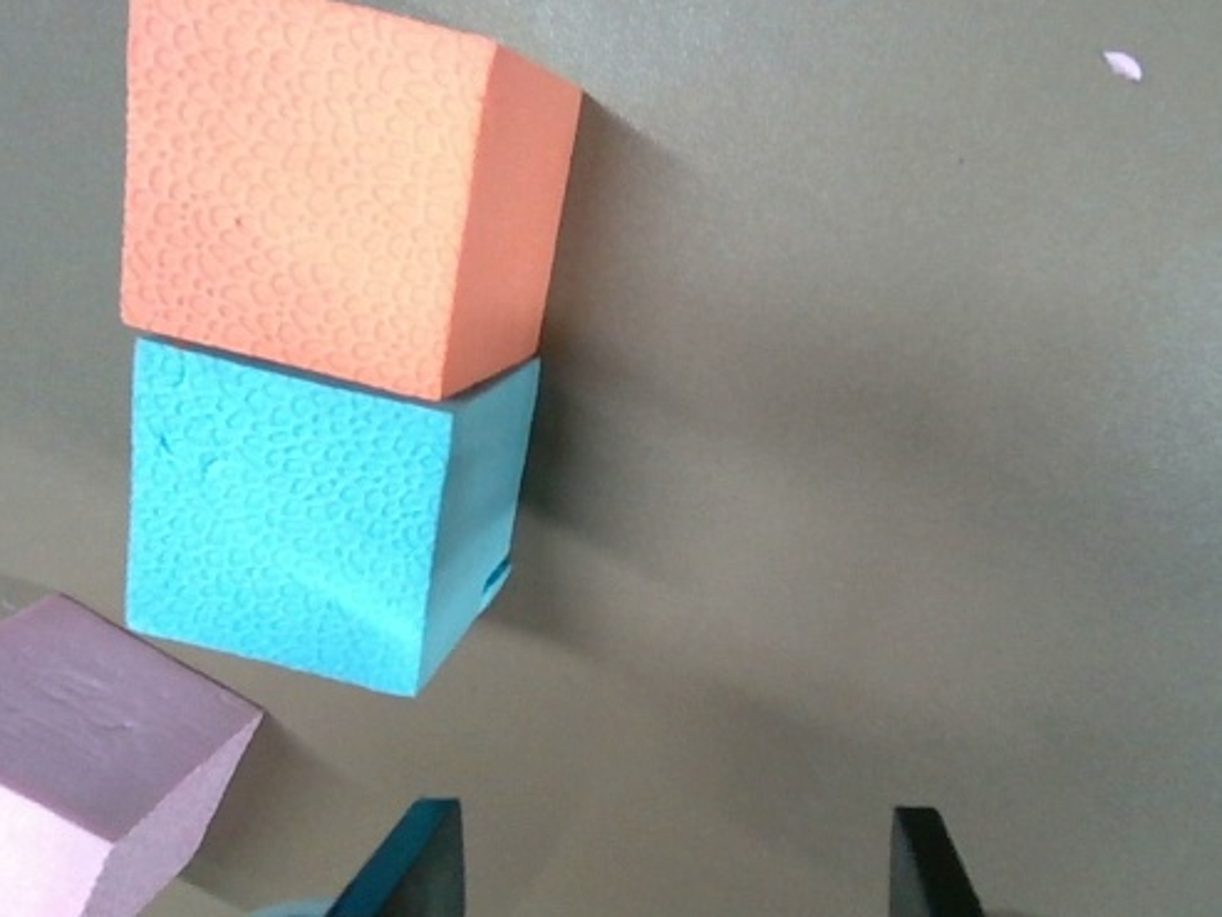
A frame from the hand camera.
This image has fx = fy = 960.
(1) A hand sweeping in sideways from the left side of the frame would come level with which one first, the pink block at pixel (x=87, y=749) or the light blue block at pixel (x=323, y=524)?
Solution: the pink block
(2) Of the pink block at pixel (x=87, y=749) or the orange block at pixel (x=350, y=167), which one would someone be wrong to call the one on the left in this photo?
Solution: the orange block
